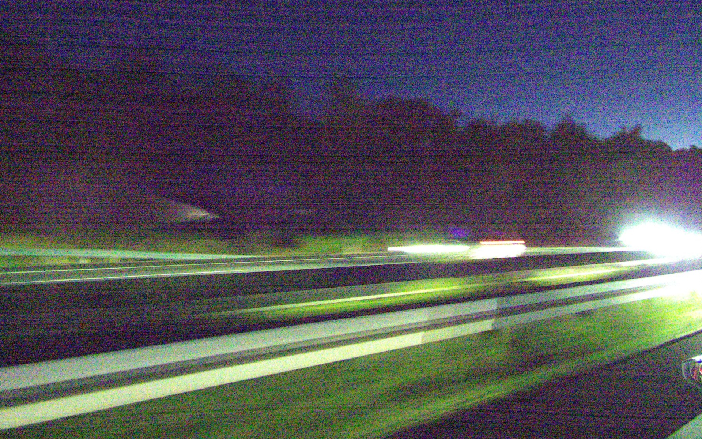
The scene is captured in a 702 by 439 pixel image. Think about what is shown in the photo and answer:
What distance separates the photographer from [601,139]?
57336 millimetres

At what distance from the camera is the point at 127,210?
78.0 ft

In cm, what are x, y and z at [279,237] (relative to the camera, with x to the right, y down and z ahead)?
(-545, 107, 2651)

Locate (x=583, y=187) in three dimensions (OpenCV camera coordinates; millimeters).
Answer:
(31386, -4566, 49092)

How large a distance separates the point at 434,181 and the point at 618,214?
3529cm

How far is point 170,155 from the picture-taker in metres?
30.1

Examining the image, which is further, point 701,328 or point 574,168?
point 574,168

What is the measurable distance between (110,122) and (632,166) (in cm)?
6928

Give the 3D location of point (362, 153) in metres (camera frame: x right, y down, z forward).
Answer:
(0.87, -6.42, 34.94)

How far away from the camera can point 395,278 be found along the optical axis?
21.0 feet

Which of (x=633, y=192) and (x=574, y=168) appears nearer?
(x=574, y=168)

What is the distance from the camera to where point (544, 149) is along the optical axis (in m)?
45.7

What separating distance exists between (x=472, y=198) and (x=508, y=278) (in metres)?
32.2

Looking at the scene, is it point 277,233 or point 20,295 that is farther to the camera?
point 277,233

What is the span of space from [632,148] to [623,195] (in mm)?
9427

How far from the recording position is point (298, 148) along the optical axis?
1129 inches

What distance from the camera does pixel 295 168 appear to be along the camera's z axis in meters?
28.0

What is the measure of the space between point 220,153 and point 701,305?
26.0m

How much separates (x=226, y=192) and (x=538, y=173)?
3706 centimetres

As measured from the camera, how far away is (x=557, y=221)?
4482cm

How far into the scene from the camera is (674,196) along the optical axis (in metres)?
63.4

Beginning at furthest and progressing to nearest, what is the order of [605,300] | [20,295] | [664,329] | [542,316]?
[20,295] > [664,329] > [605,300] > [542,316]

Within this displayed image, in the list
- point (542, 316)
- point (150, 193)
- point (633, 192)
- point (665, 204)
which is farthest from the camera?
point (665, 204)
